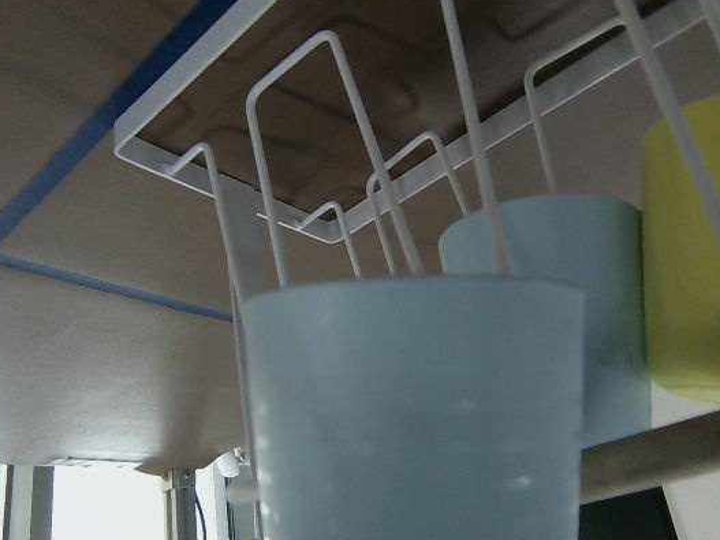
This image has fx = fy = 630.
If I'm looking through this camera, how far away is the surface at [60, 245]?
~13.0 inches.
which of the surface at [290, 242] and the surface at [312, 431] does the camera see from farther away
The surface at [290, 242].
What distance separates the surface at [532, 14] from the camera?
~9.6 inches.
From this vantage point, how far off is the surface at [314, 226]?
~13.4 inches.
